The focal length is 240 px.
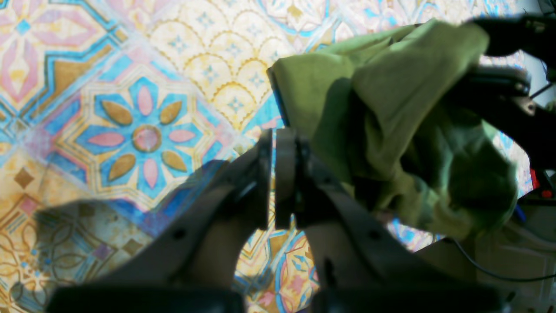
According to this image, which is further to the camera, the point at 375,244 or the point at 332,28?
the point at 332,28

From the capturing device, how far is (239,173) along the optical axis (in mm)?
90

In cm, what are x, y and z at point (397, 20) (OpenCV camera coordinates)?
(14.2, -17.0, 28.8)

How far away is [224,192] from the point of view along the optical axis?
3.17 inches

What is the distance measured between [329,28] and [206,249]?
9.28 inches

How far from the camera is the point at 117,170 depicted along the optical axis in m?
0.14

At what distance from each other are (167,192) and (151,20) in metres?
0.11

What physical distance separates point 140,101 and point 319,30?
16.9cm

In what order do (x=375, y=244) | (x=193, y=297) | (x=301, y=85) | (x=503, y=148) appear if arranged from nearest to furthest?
(x=193, y=297)
(x=375, y=244)
(x=301, y=85)
(x=503, y=148)

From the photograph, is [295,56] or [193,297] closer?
[193,297]

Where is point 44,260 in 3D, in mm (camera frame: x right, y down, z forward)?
(-127, 54, 123)

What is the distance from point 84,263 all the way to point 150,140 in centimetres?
7.8

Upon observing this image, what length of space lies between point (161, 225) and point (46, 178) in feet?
0.21

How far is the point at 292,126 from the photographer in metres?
0.20

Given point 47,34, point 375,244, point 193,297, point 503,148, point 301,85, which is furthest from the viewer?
point 503,148

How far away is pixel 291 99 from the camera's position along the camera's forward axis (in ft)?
0.64

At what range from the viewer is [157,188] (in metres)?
0.15

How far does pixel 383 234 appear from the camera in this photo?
2.53 inches

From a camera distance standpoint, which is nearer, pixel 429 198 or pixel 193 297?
pixel 193 297

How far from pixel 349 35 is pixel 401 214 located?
0.611 ft

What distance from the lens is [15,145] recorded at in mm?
119

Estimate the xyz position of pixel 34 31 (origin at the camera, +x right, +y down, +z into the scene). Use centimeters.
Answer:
(-13.4, -6.9, 12.4)

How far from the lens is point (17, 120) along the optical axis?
0.12m
